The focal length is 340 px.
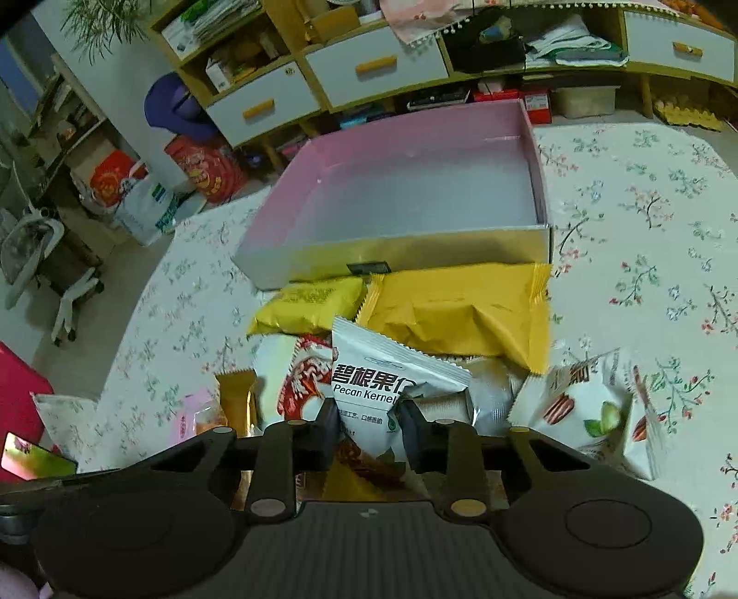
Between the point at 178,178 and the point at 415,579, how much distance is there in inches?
74.05

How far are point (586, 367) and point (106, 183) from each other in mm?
1761

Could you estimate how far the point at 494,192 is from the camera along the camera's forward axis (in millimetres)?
265

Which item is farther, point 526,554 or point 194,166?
point 194,166

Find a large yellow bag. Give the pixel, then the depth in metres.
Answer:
(461,313), 0.171 metres

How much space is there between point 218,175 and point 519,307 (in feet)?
4.483

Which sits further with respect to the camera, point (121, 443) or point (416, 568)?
point (121, 443)

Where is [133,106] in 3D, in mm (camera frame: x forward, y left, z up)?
(1086, 1129, 1046)

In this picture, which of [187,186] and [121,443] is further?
[187,186]

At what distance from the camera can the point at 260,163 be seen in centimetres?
111.2

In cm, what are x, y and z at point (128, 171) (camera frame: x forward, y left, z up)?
(115.8, 110.5, 70.6)

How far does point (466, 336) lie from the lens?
0.180 meters

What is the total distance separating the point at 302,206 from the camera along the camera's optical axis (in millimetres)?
360

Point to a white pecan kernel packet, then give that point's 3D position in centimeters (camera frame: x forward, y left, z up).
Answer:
(378,377), at (13.2, -0.3, -2.0)

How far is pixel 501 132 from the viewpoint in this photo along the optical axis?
297 mm

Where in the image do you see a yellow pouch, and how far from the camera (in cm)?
(308, 303), 22.8 cm

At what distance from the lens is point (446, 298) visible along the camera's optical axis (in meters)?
0.176

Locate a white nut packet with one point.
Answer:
(586, 405)

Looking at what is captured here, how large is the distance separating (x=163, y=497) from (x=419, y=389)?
0.101 metres

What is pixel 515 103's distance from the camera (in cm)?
25.8

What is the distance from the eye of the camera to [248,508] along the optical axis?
0.055 m
